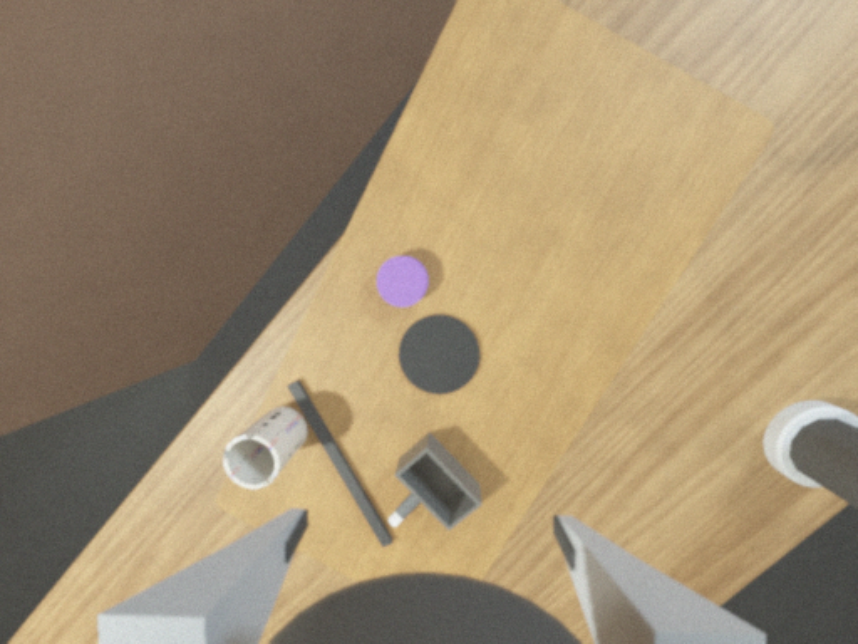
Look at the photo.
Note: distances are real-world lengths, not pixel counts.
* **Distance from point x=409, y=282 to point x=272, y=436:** 21.1 cm
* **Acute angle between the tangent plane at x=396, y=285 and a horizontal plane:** 0°
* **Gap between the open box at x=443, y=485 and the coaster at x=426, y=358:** 4.7 cm
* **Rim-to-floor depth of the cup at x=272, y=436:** 7.6 cm
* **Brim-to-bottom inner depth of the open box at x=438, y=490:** 3.6 cm
